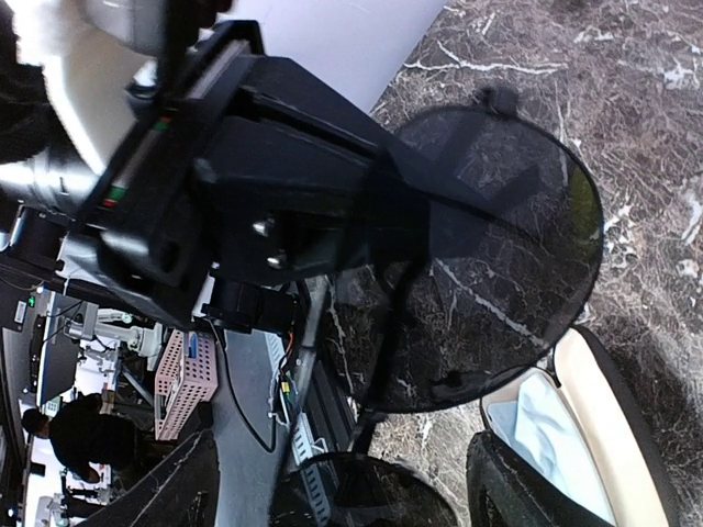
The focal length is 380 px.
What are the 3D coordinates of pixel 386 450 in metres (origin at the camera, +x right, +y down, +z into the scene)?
(0.045, 0.187, 0.344)

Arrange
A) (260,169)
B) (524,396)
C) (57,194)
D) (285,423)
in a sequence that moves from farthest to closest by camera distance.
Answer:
(285,423), (524,396), (57,194), (260,169)

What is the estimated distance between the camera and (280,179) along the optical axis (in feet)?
0.270

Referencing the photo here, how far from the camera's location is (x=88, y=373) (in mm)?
2698

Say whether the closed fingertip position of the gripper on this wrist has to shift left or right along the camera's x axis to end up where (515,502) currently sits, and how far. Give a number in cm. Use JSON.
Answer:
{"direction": "right", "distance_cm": 3.6}

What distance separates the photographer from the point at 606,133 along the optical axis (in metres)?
0.244

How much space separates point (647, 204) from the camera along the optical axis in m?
0.207

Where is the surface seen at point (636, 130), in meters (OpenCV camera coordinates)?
(0.233, -0.106, 0.221)

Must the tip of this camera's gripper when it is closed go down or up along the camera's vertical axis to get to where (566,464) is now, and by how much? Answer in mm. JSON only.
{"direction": "down", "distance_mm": 78}

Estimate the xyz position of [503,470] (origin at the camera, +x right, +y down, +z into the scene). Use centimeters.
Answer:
(3.6, 4.6, 7.0)

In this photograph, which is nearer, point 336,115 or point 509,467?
point 509,467

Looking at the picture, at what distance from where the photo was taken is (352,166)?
8.7 cm

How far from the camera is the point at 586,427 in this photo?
7.66 inches

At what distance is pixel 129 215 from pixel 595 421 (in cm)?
26.3

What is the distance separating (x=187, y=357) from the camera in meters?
0.733

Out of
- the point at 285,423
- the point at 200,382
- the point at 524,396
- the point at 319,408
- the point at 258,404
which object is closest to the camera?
the point at 524,396

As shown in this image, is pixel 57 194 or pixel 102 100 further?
pixel 57 194

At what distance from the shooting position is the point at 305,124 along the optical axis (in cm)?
9.1

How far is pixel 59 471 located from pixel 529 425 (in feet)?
11.341

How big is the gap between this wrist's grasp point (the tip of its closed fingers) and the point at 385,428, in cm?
28.8

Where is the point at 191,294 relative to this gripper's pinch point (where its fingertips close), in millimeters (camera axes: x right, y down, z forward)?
(-46, -43, 16)

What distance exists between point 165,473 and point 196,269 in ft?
0.194

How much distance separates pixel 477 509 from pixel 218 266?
0.366 feet

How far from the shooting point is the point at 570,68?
0.927ft

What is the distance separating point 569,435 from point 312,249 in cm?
21.1

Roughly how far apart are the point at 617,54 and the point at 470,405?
343mm

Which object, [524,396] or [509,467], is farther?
[524,396]
